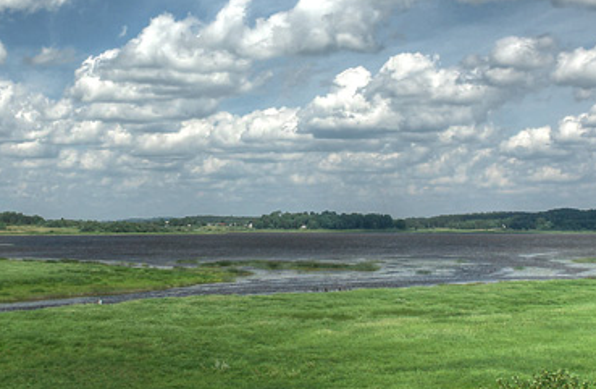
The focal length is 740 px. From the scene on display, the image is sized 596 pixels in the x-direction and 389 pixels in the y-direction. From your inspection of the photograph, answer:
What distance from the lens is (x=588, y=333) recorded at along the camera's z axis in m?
68.7

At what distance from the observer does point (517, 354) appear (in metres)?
56.9

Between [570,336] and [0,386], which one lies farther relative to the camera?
[570,336]

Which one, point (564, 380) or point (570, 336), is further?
point (570, 336)

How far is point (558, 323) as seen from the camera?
7507 cm

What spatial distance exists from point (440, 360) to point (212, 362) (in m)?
16.5

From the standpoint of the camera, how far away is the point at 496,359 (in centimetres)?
5520

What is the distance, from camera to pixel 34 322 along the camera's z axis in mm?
76072

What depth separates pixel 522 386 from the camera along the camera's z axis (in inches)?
952

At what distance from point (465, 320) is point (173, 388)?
1540 inches

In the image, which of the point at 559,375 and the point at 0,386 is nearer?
the point at 559,375

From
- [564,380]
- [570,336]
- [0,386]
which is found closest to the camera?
[564,380]

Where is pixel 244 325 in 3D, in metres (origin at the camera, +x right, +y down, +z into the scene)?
(-5.39, 12.62, 74.58)

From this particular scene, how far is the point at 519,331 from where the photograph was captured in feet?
227

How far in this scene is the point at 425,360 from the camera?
55.2 metres

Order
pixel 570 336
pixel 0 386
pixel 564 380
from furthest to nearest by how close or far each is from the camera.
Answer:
1. pixel 570 336
2. pixel 0 386
3. pixel 564 380

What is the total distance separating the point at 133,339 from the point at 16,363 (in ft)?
37.7

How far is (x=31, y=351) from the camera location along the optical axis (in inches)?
2452

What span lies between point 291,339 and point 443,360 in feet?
53.7

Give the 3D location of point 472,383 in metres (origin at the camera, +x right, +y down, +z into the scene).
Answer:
(10.45, 11.24, 47.11)

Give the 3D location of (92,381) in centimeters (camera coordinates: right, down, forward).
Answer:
(-1377, 1233, 5037)

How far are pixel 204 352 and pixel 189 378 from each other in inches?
358

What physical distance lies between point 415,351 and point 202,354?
1650 cm
